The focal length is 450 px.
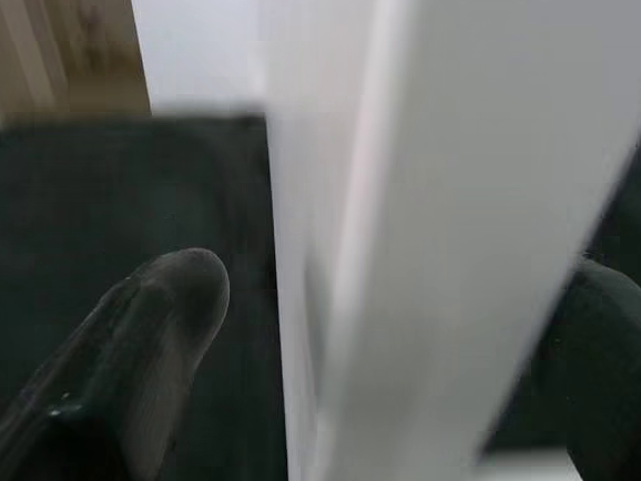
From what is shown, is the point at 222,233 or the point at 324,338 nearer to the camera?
the point at 324,338

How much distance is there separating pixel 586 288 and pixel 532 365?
0.020m

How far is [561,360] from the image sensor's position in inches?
3.00

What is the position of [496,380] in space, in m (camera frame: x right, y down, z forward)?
(0.031, 0.025, 0.080)

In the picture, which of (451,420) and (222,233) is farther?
(222,233)

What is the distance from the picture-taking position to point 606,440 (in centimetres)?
6.7

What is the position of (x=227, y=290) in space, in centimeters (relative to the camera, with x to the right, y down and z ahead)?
(-2.0, 1.1, 10.0)

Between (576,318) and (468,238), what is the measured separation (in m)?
0.025

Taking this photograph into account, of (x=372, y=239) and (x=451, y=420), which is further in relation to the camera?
(x=451, y=420)

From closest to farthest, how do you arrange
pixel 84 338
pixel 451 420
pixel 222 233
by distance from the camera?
pixel 84 338
pixel 451 420
pixel 222 233

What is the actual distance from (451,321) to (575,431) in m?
0.028

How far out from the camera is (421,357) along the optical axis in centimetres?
7.5

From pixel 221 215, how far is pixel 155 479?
28.4 centimetres

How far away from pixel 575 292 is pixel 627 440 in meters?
0.022

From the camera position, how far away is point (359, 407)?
0.082 meters

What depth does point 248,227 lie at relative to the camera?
329mm

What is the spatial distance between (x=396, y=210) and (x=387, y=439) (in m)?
0.051

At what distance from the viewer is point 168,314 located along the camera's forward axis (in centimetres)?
7.0

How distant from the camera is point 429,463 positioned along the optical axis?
0.097m

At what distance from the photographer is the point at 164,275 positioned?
7.6 cm

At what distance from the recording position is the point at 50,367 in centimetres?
5.9

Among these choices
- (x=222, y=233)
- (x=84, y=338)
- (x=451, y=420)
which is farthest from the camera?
(x=222, y=233)

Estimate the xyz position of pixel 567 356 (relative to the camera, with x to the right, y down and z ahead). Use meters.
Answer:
(0.041, 0.019, 0.075)
